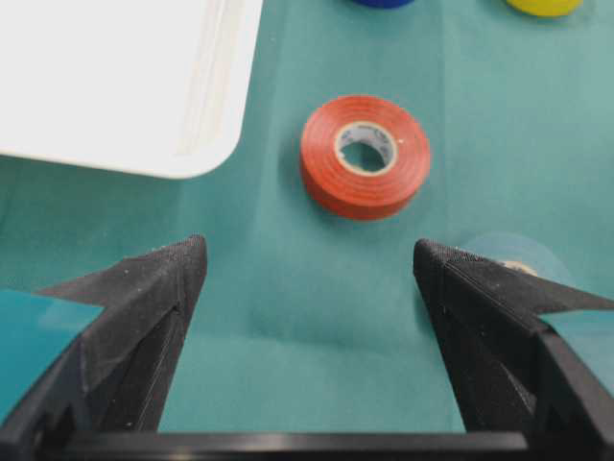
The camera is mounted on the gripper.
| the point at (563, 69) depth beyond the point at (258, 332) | 10.4 centimetres |
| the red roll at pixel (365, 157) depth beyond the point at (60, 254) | 4.9 centimetres |
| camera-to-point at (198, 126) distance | 34.8 centimetres |
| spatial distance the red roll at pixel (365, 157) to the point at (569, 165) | 12.7 centimetres |
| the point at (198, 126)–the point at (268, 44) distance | 7.8 centimetres |
